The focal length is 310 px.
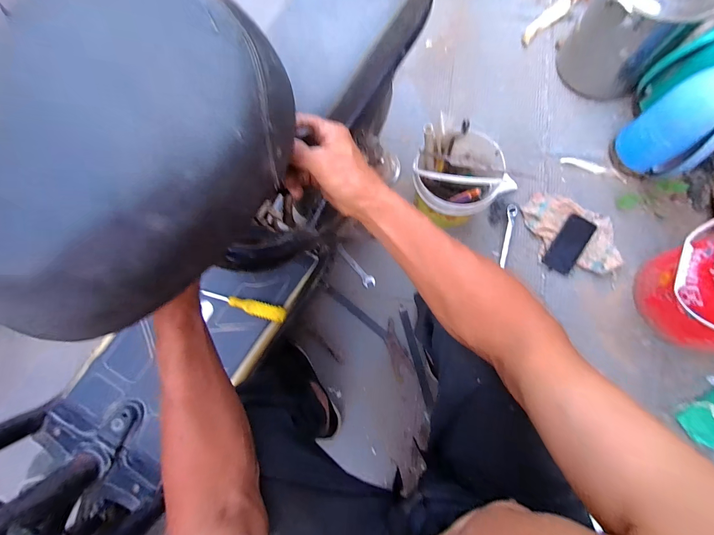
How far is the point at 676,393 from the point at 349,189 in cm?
104.1

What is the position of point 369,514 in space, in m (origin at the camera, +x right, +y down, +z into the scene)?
(0.016, 0.332, 0.420)

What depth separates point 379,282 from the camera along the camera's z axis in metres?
0.893

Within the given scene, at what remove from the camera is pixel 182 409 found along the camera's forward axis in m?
0.329

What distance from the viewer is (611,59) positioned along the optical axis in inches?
35.78

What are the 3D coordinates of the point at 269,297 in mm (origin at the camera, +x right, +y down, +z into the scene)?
(-169, 58, 605)

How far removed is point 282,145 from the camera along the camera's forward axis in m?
0.286

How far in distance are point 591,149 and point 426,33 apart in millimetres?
644

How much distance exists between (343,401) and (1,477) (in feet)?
2.176

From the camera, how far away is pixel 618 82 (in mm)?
931

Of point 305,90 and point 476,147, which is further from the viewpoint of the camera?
point 476,147

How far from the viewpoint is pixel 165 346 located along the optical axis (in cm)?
34.0

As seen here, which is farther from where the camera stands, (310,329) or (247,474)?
(310,329)

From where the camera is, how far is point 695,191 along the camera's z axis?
89.7cm

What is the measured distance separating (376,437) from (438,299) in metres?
0.627

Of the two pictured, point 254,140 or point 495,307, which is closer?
point 254,140

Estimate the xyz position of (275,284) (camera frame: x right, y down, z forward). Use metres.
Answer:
(-0.159, 0.033, 0.606)

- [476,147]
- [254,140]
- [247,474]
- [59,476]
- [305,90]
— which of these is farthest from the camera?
[476,147]

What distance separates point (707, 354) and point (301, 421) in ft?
3.120

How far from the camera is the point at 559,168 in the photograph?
0.924 metres

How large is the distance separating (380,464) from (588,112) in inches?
47.12

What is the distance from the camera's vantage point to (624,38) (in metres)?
0.862

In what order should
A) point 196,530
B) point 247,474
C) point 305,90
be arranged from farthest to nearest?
1. point 305,90
2. point 247,474
3. point 196,530
